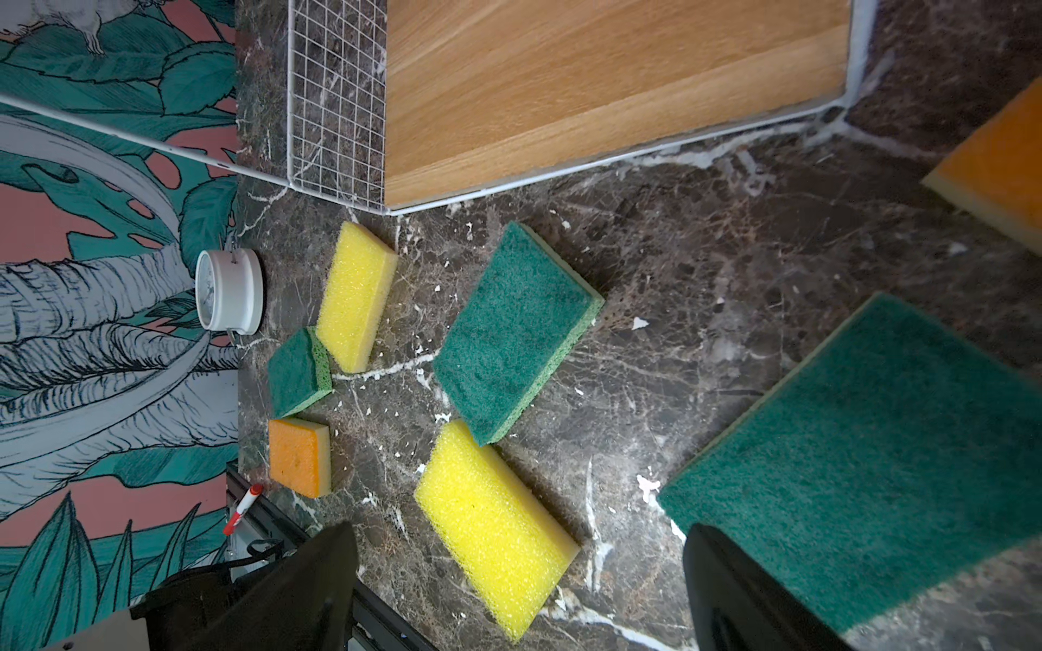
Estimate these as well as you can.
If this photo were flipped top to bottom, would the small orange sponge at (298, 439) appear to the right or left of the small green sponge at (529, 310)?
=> left
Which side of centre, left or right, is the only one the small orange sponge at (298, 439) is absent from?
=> right
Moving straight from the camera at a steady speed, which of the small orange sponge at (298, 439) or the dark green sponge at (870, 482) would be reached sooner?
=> the dark green sponge
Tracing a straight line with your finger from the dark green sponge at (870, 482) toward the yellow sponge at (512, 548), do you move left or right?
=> left
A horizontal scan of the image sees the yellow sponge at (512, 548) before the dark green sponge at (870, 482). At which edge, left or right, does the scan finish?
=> right
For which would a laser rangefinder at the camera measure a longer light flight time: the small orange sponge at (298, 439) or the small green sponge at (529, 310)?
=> the small orange sponge
